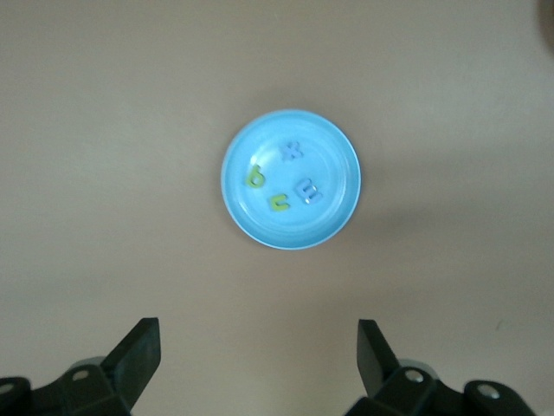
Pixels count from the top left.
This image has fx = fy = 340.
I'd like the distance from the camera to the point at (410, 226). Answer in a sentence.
Seen from the camera, the point at (410, 226) lies at a depth of 525 mm.

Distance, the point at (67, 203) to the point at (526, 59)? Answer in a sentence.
The point at (67, 203) and the point at (526, 59) are 717 mm apart.

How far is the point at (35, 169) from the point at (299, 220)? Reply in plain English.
Straight-line distance, the point at (35, 169) to the point at (299, 220): 403 mm.

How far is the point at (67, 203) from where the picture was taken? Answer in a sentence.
The estimated depth of the point at (67, 203) from the camera is 506 mm.

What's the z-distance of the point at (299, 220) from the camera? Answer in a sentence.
The point at (299, 220) has a depth from the camera of 512 mm.

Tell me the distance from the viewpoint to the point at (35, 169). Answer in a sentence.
The point at (35, 169) appears at a camera distance of 497 mm.

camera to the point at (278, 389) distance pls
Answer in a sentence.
The z-distance from the camera to the point at (278, 389) is 565 mm.

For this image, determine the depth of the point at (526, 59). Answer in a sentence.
From where the picture was taken, the point at (526, 59) is about 490 mm away.

